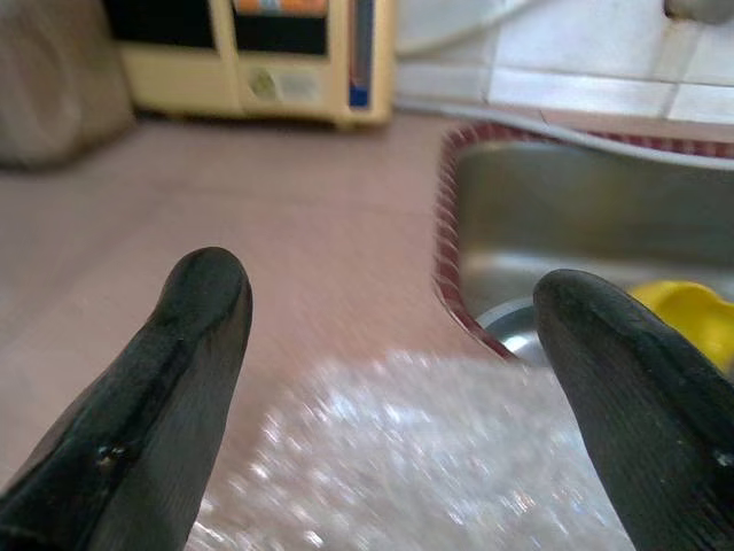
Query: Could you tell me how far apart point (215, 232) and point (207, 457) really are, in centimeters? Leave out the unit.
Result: 20.8
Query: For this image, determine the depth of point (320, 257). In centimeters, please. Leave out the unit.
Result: 25.5
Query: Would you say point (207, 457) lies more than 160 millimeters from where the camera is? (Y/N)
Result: N
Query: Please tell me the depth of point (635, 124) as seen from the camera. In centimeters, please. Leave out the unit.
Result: 47.1
